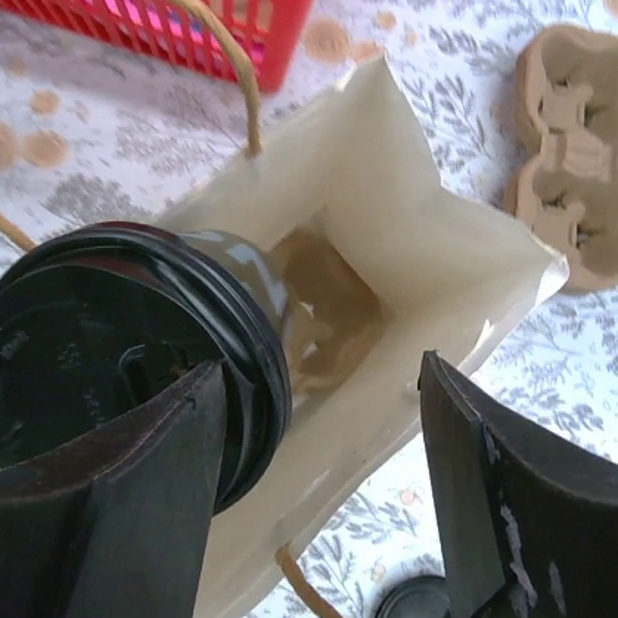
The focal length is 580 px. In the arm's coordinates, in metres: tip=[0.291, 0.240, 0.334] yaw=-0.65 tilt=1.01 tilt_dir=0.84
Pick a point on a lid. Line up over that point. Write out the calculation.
Lid: at (111, 310)
Where the gripper would land: (277, 372)
Offset right in the picture ≈ -0.054 m
Offset up in the picture ≈ 0.015 m
Picture right, in the arm's axes = (cos(yaw), sin(yaw)) = (cos(-0.65), sin(-0.65)) = (0.796, -0.605)
Picture up, in the arm's axes = (-sin(yaw), cos(yaw)) = (0.605, 0.796)
Move = offset right × picture right + offset up × picture up = -0.054 × (0.796, -0.605) + 0.015 × (0.605, 0.796) = (-0.034, 0.045) m
New position = tip + move = (0.291, 0.240) + (-0.034, 0.045) = (0.257, 0.285) m
Length of the move = √((-0.034)² + 0.045²) = 0.056 m
Lined up before moving (within 0.02 m)? 0.056 ≥ 0.02, so no
